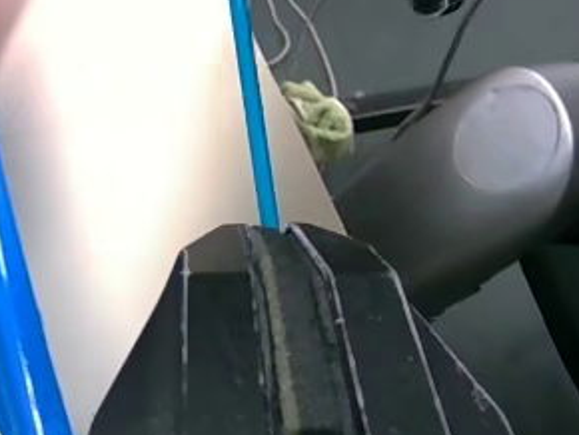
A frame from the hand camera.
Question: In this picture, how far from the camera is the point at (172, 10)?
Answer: 34.5 cm.

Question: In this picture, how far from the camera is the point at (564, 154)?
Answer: 42.4 cm.

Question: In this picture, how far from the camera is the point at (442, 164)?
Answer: 45.2 cm.

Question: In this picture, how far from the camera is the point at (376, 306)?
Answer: 7.1 cm.

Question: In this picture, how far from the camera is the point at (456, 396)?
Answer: 6.5 cm.

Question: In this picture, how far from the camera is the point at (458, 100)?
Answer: 46.5 cm.

